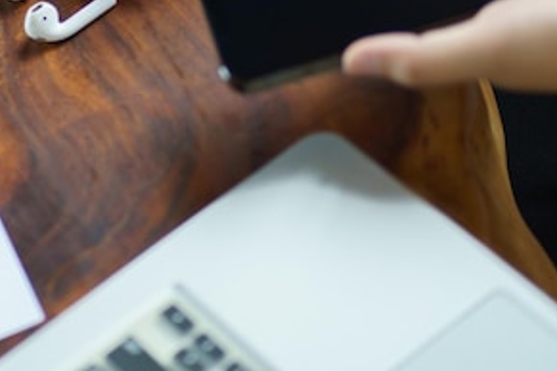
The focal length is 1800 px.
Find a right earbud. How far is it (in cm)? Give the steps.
Position in the image: (60, 29)
Edge pixels: (23, 31), (113, 4)
Size in the image = √((113 − 23)² + (31 − 4)²) = 94 px
Physical size ≈ 3.8 cm
Distance from the camera = focal length × physical size ÷ size in the image = 1800 × 3.8 ÷ 94 = 72.8 cm
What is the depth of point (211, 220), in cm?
66.4
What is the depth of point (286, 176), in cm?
67.0
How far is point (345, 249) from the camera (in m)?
0.646
